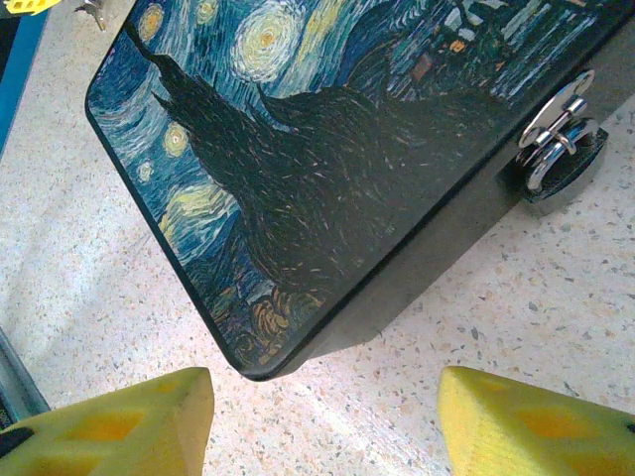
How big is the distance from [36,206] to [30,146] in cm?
7.3

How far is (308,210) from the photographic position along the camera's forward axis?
4.79 inches

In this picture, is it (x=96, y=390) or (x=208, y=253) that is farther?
(x=96, y=390)

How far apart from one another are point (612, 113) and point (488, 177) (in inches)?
3.69

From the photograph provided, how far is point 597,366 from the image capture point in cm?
14.9

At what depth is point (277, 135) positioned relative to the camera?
0.430ft

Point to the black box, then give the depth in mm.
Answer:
(327,149), 120 mm

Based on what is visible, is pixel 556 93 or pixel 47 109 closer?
pixel 556 93

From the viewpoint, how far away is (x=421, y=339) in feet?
0.604

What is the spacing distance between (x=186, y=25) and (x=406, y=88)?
0.108 metres

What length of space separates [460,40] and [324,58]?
4.2 cm

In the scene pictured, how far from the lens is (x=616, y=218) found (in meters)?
0.150

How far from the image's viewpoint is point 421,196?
0.341 feet

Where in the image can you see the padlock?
(561, 160)

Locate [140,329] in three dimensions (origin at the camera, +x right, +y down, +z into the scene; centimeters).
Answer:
(-13.4, 6.6, 29.1)

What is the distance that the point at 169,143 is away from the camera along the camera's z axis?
160mm

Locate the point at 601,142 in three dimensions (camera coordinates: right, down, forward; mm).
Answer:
(92, -32, 125)

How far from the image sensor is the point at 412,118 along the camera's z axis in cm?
10.7

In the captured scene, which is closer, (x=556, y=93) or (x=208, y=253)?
(x=556, y=93)
